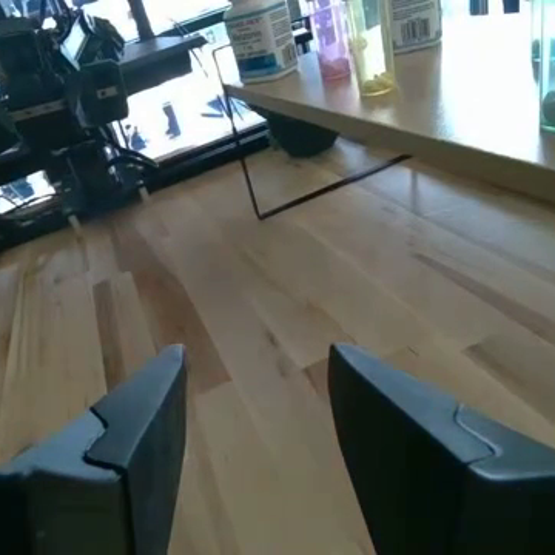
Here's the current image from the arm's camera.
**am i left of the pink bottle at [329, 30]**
Yes

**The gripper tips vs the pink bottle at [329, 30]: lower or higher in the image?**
Lower

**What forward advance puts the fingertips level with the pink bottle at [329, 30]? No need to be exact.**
301 mm

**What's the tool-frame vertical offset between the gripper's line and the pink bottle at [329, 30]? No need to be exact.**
Up by 98 mm

